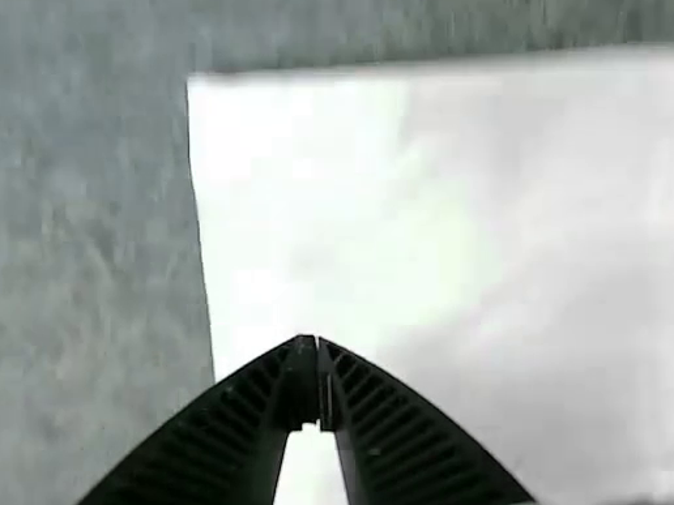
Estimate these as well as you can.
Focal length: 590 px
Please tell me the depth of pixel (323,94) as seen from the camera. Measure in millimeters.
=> 191 mm
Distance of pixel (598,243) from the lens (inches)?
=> 8.1 in
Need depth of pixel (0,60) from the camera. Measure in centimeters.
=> 18.5 cm
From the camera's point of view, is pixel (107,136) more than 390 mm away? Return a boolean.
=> false
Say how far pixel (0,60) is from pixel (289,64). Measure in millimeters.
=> 89 mm
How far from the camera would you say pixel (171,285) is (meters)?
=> 0.206 m
